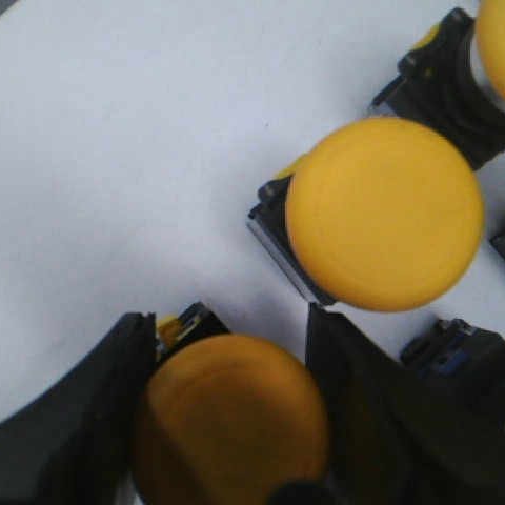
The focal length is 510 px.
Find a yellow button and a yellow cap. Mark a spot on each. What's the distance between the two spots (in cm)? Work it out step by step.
Yellow button: at (231, 425), depth: about 9.8 cm
Yellow cap: at (386, 200), depth: about 9.9 cm
Offset across the image: about 5.2 cm
Depth offset = 9.9 - 9.8 = 0.1 cm
Total distance = sqrt(offset across the image^2 + depth offset^2) = sqrt(5.2^2 + 0.1^2) = 5.2 cm
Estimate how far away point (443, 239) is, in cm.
9.9
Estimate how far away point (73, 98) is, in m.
0.175
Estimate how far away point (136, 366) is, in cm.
10.6
